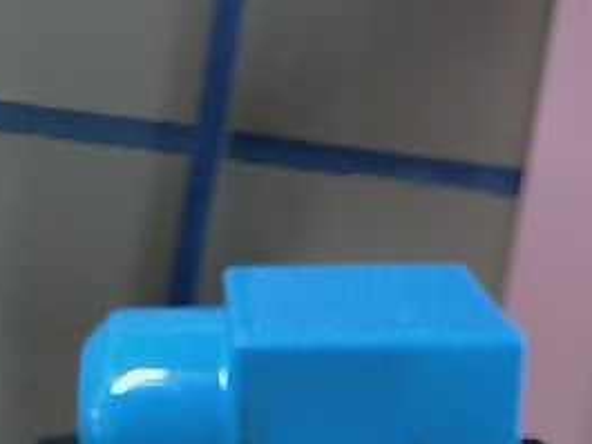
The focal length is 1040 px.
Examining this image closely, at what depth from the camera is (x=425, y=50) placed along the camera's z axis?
1.187ft

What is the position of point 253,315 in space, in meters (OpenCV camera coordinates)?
(-0.006, 0.012, 0.138)

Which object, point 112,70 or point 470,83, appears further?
point 470,83

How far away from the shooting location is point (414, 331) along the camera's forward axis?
0.134 m

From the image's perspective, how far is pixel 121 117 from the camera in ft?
1.137

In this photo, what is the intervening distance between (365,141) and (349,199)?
0.069 ft

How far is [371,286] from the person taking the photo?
0.149 meters

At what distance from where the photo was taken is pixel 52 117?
0.342 metres

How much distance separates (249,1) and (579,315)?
0.479 ft

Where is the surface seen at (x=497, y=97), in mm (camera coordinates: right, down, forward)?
(71, -44, 368)

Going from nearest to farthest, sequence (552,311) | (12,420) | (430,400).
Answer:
(430,400), (552,311), (12,420)

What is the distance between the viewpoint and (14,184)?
343mm

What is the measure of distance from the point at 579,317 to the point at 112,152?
0.514 ft

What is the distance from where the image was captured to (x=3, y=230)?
34.4cm

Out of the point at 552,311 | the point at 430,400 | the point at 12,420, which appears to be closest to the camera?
the point at 430,400

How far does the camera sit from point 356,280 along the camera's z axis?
0.152 meters

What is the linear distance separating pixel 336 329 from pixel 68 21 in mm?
234

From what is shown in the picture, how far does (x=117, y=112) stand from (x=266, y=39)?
0.187 feet

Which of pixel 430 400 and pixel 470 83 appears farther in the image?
pixel 470 83

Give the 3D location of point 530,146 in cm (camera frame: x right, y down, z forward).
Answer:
(8.3, -2.7, 37.3)

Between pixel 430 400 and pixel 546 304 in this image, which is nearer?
pixel 430 400

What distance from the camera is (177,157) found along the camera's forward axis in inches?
13.84

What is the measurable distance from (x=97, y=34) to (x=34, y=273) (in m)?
0.083
